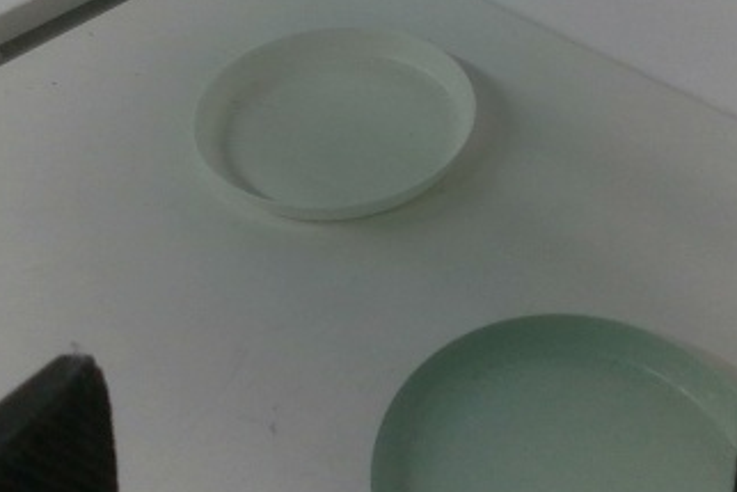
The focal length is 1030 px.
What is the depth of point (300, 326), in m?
0.56
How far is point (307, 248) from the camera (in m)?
0.60
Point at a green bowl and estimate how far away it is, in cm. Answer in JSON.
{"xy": [580, 435], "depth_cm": 50.4}
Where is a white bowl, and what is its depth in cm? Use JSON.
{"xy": [335, 122], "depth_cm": 68.7}
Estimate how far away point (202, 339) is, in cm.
55.8
